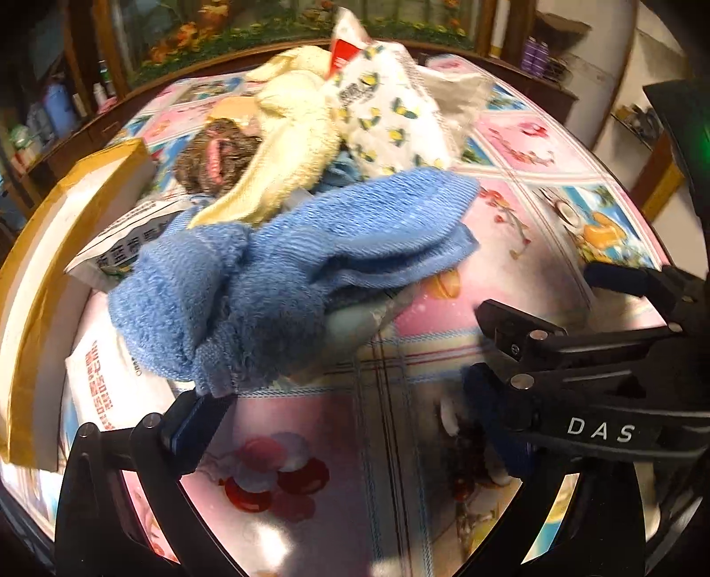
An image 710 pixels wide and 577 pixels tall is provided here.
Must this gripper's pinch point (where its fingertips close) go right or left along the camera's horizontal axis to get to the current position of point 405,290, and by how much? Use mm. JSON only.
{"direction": "right", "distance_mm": 23}

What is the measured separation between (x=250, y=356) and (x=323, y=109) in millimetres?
122

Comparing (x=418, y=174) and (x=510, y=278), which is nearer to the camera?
(x=418, y=174)

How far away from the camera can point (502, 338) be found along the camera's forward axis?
0.102m

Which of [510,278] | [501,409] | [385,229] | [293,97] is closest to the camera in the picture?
[501,409]

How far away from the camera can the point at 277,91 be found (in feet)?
0.381

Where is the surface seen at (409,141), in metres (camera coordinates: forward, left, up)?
(0.109, -0.026, 0.067)

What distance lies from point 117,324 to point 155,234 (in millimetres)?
75

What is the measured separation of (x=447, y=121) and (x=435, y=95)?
0.017 metres

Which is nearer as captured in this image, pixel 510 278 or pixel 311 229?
pixel 311 229

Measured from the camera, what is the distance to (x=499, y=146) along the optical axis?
0.746 feet

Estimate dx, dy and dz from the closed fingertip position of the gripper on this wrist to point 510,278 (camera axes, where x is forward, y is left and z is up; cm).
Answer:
(1.0, -9.3, 4.2)

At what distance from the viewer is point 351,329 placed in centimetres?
10.6

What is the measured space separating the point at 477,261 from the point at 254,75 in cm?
47.2

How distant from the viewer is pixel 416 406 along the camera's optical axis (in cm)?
10.5

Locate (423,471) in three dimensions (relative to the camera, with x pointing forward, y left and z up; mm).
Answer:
(90, -29, -73)

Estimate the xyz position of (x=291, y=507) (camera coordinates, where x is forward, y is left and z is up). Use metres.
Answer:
(0.081, 0.024, -0.086)

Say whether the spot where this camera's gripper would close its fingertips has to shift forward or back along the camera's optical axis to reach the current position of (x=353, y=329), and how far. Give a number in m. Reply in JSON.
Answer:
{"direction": "back", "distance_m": 0.024}

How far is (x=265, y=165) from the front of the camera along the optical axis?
105mm

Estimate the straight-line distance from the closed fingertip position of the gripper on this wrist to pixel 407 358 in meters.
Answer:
0.029

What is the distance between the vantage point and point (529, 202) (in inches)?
7.09

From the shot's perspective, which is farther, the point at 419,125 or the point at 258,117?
the point at 258,117

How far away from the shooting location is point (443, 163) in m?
0.109

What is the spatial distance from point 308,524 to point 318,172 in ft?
0.508

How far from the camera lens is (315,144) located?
0.117 meters

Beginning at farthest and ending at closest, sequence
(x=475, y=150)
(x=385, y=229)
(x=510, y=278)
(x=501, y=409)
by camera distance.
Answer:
(x=475, y=150), (x=510, y=278), (x=385, y=229), (x=501, y=409)

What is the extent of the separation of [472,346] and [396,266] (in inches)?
2.42
